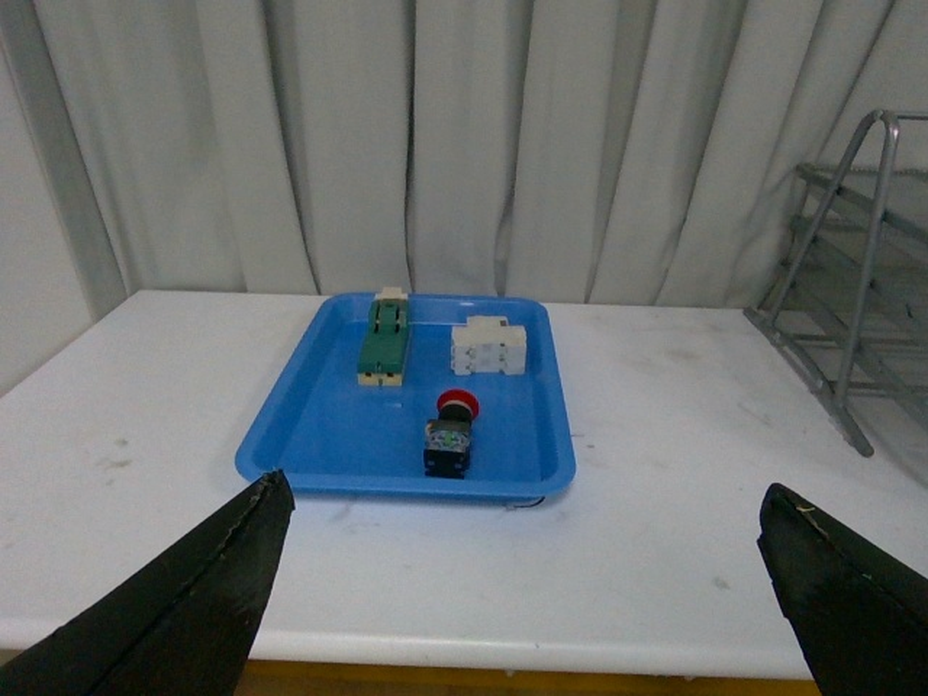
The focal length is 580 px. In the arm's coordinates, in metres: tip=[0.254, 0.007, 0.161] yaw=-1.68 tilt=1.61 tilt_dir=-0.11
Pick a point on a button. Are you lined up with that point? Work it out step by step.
Button: at (453, 432)
Going straight down, the gripper lands: below the picture
Gap right in the picture ≈ -0.012 m
Gap up in the picture ≈ 0.304 m
Picture right, in the arm's axes = (cos(yaw), sin(yaw)) = (cos(-1.68), sin(-1.68)) = (-0.109, -0.994)
Picture up, in the arm's axes = (-sin(yaw), cos(yaw)) = (0.994, -0.109)
Move = gap right × picture right + gap up × picture up = -0.012 × (-0.109, -0.994) + 0.304 × (0.994, -0.109) = (0.303, -0.021) m
Target = tip + move = (0.254, 0.007) + (0.303, -0.021) = (0.557, -0.014) m
Distance to move = √(0.303² + (-0.021)²) = 0.304 m
Lined up (within 0.02 m)? 0.304 ≥ 0.02, so no
